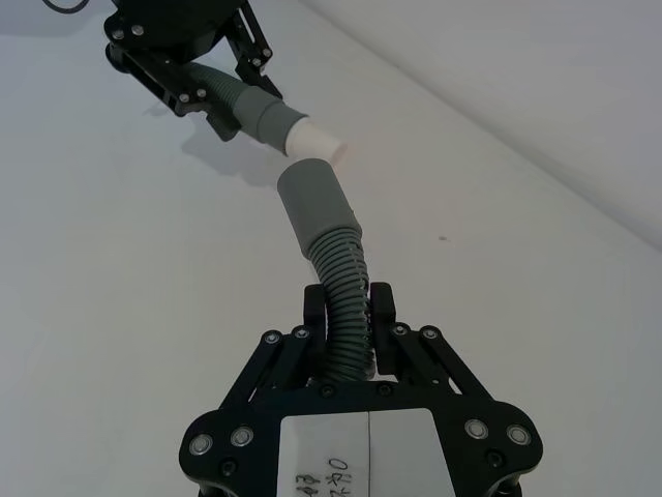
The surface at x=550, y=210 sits 31.1 cm from the camera.
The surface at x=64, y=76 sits 37.7 cm from the camera.
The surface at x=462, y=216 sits 30.0 cm from the camera.
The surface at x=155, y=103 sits 36.0 cm from the camera.
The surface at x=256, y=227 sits 28.0 cm from the camera.
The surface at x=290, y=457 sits 9.5 cm from the camera.
